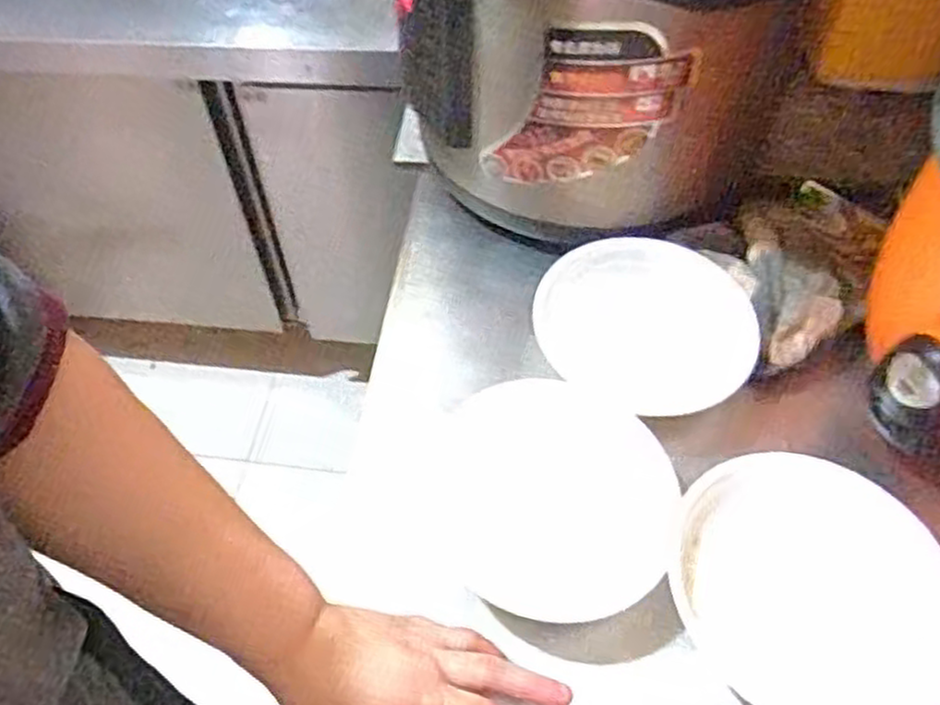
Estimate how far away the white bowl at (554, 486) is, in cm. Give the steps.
Endpoints: (428, 501), (680, 501)
True size ≈ 17.5 cm
Size in the image = 680 - 428 = 252 px
Focal length ≈ 740 px
Depth = focal length × true size / size in the image = 740 × 17.5 / 252 = 51.4 cm
